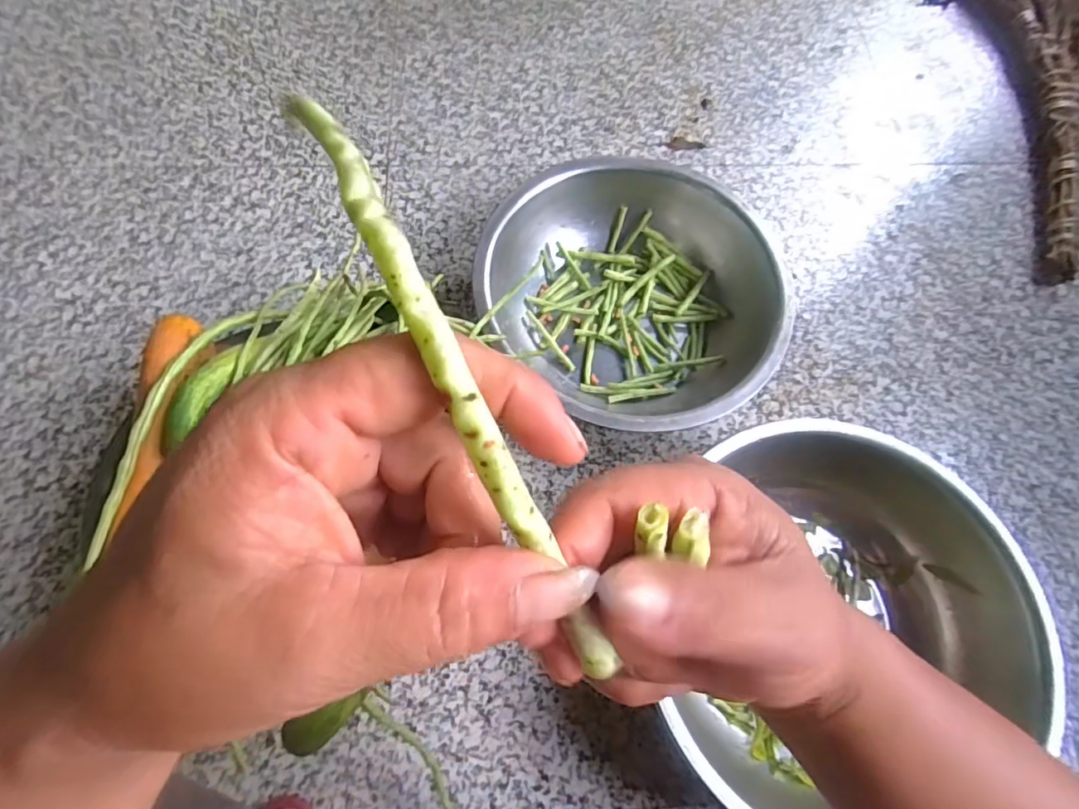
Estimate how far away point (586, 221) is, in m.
0.620
